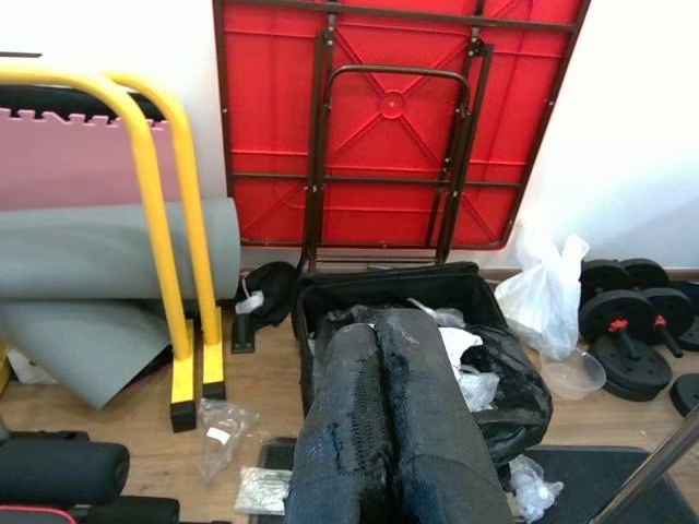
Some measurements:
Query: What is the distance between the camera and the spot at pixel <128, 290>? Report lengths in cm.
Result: 92.6 cm.
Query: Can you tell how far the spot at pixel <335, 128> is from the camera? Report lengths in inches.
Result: 41.4 in.
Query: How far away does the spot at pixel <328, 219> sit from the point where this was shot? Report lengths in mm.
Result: 1175 mm.
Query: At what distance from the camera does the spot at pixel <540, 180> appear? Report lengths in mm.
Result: 1250 mm.
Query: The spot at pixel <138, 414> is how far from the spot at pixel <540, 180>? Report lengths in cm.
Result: 117.7 cm.
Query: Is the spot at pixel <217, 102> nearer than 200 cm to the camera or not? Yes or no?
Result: Yes.
